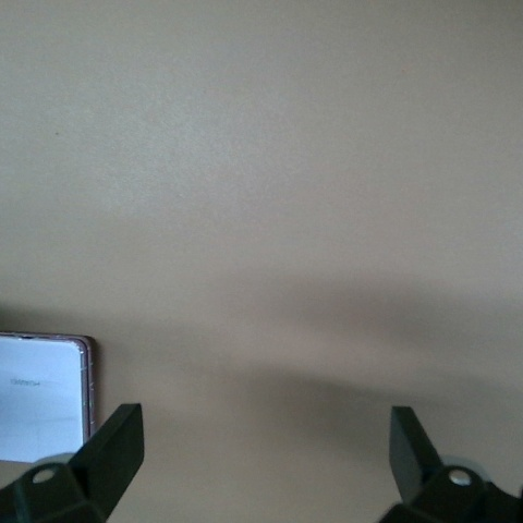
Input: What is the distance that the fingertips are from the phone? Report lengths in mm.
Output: 191 mm
